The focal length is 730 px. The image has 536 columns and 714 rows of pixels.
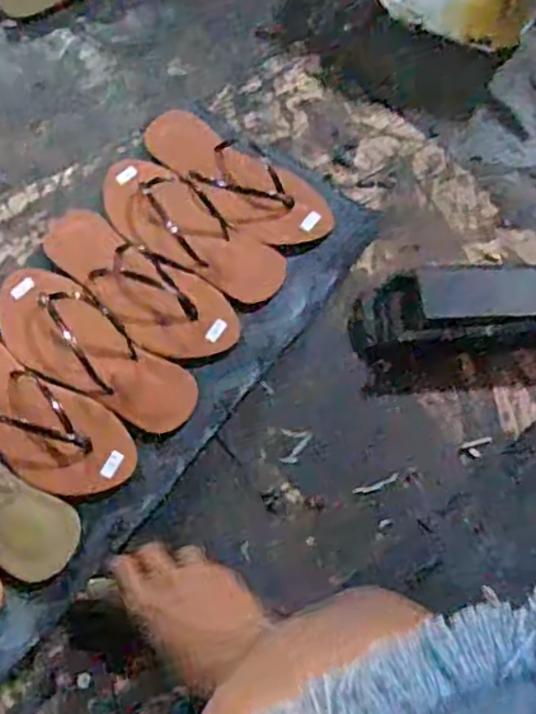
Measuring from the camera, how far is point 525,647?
213mm

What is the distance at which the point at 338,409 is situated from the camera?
2.358ft

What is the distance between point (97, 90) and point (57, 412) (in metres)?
0.43

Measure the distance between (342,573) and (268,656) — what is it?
0.45 meters

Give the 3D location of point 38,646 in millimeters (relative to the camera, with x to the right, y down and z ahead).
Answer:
(-196, 247, 634)

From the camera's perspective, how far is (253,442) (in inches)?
27.83

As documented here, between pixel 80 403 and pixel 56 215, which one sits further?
pixel 56 215

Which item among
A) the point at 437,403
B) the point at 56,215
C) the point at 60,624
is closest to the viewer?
the point at 60,624

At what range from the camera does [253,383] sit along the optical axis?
2.371ft

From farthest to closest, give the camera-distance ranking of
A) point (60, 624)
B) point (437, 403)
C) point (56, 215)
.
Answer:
point (56, 215), point (437, 403), point (60, 624)

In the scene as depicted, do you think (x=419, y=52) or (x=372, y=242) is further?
(x=419, y=52)

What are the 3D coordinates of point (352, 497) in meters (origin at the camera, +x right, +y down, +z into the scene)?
(0.079, 0.132, 0.696)

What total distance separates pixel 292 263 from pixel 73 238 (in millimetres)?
236

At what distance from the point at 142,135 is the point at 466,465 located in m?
0.51

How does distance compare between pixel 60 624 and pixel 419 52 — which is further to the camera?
pixel 419 52

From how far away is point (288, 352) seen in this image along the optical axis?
73.5 cm

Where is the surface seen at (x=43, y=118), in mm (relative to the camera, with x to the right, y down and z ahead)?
(-273, -290, 874)

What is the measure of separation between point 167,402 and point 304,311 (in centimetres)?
16.6

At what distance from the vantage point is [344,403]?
0.72 m

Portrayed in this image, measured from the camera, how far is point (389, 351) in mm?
717

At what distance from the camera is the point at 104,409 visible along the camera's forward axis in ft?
2.25

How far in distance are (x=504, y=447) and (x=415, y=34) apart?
0.51m

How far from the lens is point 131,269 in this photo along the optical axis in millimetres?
750
